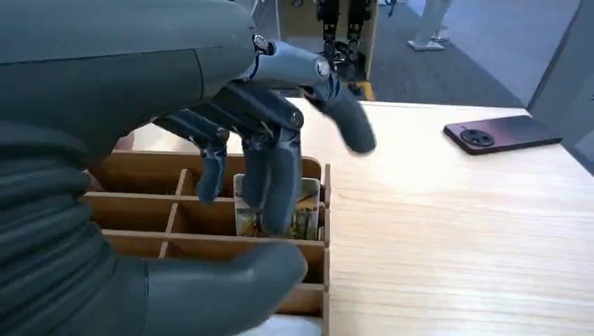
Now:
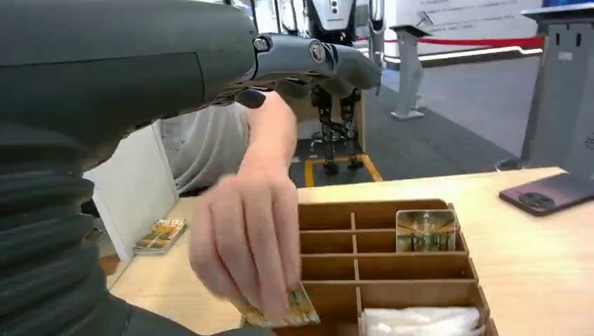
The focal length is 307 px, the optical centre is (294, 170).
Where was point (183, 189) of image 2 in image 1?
hidden
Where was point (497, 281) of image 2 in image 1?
[390, 209]
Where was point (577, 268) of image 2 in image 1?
[477, 208]
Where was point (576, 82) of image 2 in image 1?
out of view
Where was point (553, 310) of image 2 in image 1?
[426, 242]
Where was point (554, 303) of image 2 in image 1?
[432, 236]
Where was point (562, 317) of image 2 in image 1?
[431, 249]
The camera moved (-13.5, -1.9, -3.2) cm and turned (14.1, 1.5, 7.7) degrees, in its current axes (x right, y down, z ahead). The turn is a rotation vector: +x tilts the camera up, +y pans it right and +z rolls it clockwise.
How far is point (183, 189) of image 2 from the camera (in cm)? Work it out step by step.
Same point in image 1: hidden, so can't triangulate
Estimated depth ≈ 73.2 cm
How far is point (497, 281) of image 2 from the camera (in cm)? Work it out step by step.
Same point in image 1: (390, 209)
Lens distortion: small
Corrected for the turn = (390, 209) rotated by (-14.1, -1.5, -7.7) degrees = (396, 275)
Parallax in x = 396 − 497 = -101 px
Pixels from centre = 396 − 294 = 102 px
Depth = (focal length × move right − pixels from centre × move ahead) / parallax = (307 × (-13.5) − 102 × (-3.2)) / (-101) = (-4144.5 − (-326.4)) / (-101) = -3818.1 / (-101) = 37.8 cm
